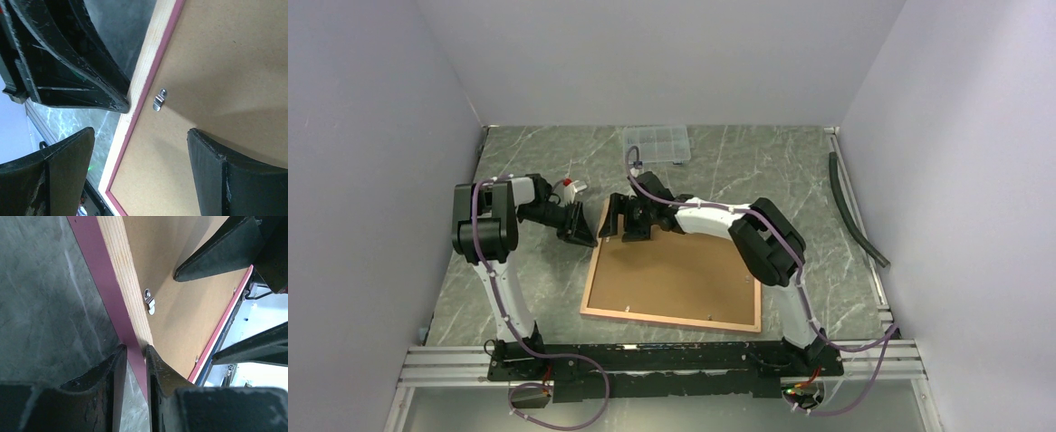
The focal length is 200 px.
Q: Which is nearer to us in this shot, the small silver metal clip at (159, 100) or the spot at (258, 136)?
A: The spot at (258, 136)
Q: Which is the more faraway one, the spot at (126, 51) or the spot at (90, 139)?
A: The spot at (126, 51)
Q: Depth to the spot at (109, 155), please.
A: 252 mm
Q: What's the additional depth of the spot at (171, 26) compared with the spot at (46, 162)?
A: 54 mm
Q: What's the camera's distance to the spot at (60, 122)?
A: 408 mm
